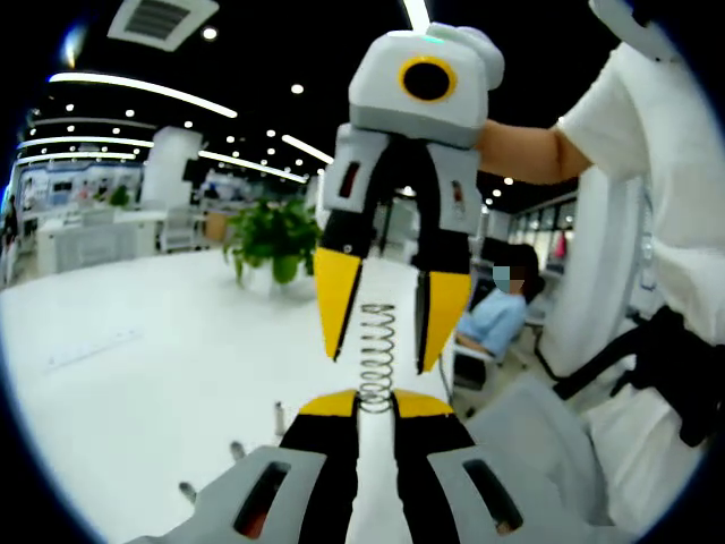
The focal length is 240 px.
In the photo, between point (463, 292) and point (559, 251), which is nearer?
point (463, 292)

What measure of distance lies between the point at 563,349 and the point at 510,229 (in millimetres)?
4273

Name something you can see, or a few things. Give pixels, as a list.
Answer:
- spring (376, 354)

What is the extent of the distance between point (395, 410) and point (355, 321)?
0.58 metres

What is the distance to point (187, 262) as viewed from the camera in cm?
78.7

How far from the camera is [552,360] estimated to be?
73.20 inches

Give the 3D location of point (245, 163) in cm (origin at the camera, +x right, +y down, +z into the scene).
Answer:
(-299.6, -272.6, 475.8)

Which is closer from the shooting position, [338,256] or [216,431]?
[338,256]

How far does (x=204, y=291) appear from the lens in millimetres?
590

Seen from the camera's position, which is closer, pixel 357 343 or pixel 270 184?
pixel 357 343

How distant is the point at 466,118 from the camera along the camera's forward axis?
10.1cm

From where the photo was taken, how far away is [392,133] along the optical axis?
12.4 centimetres

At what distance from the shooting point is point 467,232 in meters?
0.11

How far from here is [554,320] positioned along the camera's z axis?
78.73 inches

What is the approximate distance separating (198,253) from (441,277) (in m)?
1.20

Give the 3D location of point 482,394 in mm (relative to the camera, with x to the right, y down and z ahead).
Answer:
(742, 779, 1341)

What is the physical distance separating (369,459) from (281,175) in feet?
20.14

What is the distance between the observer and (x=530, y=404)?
0.22 meters
